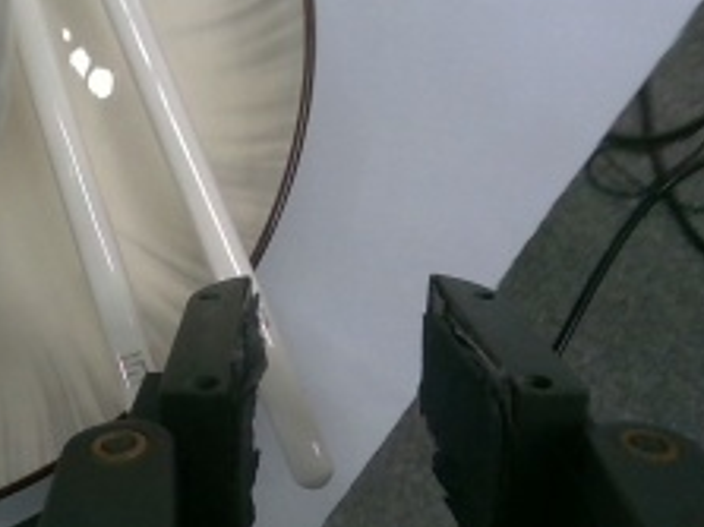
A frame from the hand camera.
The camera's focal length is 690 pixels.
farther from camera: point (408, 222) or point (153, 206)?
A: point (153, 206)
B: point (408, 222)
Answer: B
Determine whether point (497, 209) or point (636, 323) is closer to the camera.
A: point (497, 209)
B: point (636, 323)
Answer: A
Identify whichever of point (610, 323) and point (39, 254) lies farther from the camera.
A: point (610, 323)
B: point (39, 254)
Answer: A
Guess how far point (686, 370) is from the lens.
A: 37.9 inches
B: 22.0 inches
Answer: A
